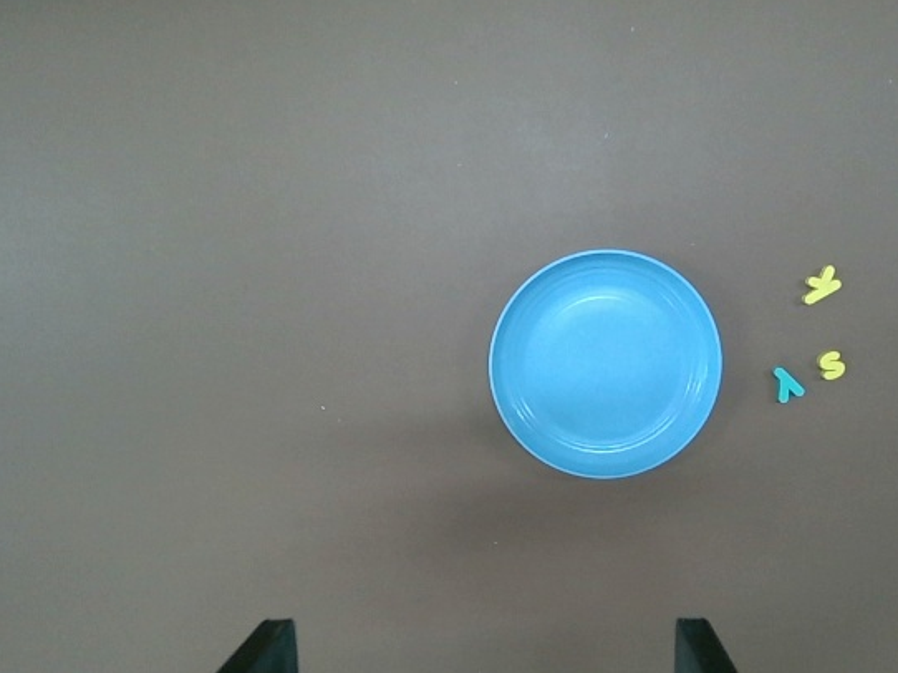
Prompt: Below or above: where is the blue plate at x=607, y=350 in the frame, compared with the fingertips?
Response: above

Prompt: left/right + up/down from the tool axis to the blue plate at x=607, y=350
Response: 7.8 cm right, 6.1 cm up

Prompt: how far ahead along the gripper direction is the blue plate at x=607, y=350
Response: 40.6 cm

